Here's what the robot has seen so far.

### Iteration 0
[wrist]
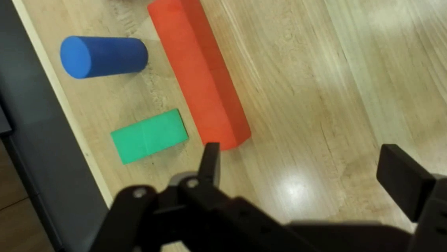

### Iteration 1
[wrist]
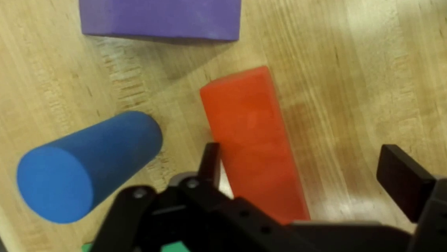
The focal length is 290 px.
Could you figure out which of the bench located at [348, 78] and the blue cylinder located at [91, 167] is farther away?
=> The bench
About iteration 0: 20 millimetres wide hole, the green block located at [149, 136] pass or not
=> No
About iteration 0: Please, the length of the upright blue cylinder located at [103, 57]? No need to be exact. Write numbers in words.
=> Eighty-three millimetres
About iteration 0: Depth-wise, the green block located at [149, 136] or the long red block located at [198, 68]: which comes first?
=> The long red block
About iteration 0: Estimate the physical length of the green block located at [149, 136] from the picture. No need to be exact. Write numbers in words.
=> Seventy-four millimetres
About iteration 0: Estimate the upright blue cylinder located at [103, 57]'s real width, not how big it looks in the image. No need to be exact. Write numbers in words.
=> Thirty-seven millimetres
